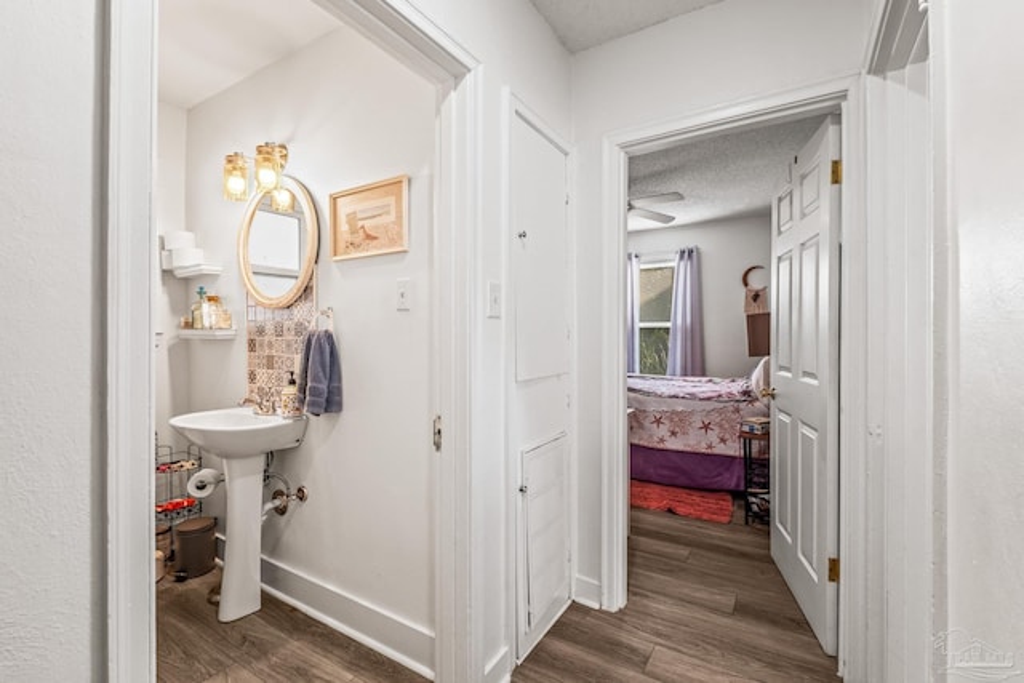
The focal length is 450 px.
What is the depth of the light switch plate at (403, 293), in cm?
175.0
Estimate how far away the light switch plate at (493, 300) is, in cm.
156.2
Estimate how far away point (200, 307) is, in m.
2.455
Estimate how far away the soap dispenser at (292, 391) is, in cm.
204.3
